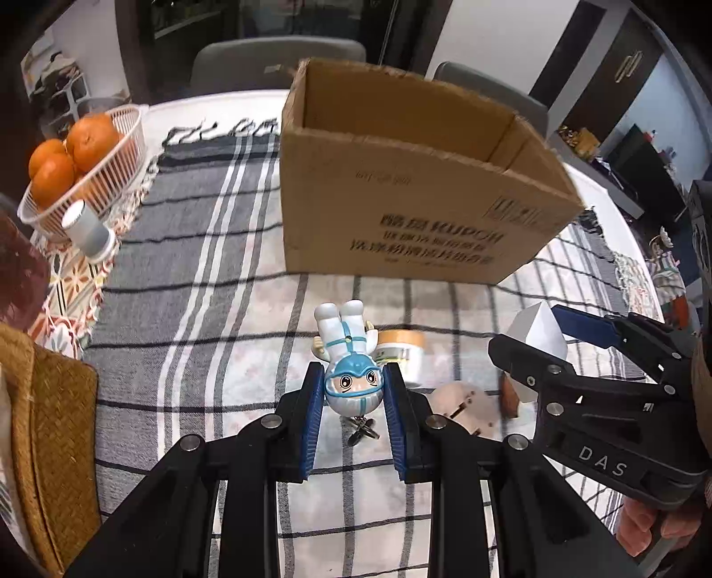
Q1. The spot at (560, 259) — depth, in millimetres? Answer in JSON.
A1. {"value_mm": 337}

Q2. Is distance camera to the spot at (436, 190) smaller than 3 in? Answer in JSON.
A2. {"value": false}

